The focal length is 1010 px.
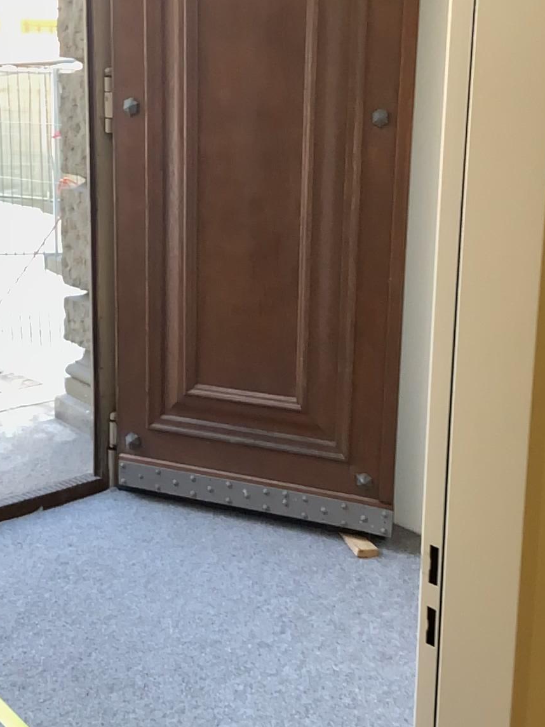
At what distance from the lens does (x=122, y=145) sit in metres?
3.77

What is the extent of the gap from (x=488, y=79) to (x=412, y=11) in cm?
228

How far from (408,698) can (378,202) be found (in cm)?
159

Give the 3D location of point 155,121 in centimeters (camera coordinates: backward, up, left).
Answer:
(-366, 88, 43)

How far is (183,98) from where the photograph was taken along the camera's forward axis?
11.7 ft

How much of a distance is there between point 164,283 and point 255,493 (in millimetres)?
852

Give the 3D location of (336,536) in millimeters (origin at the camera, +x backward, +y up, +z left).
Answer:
(-3716, -626, -233)

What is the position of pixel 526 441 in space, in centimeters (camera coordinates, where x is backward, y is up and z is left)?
(-109, -8, -28)

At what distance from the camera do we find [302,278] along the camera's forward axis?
353cm

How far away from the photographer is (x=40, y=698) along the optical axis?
273 cm

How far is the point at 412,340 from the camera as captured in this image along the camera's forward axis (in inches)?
135

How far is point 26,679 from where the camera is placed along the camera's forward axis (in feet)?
9.23

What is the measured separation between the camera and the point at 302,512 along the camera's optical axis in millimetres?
3742

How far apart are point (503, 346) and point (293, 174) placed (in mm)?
2463

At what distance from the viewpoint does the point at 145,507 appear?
399 cm

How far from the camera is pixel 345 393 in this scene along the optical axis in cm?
358
